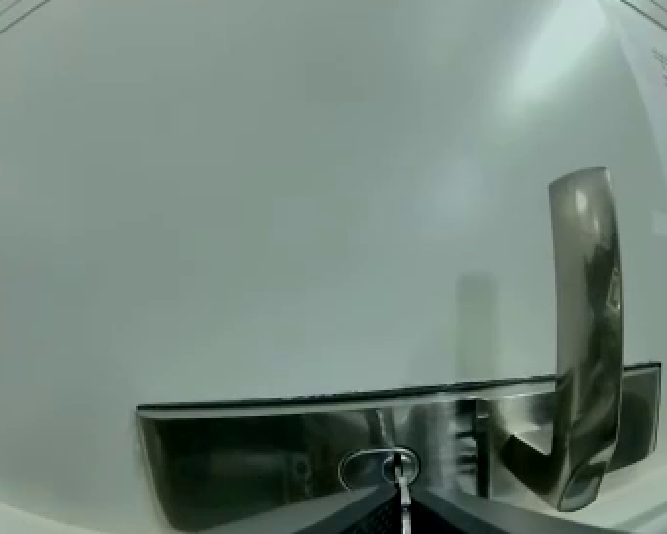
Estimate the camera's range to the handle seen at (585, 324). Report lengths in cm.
Maybe 7.8 centimeters.
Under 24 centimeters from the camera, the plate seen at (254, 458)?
yes
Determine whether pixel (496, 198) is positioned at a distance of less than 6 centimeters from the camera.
no
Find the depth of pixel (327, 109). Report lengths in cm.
Approximately 16.7 centimeters.
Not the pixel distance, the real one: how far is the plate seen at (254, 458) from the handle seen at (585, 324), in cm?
About 14.6 centimeters.
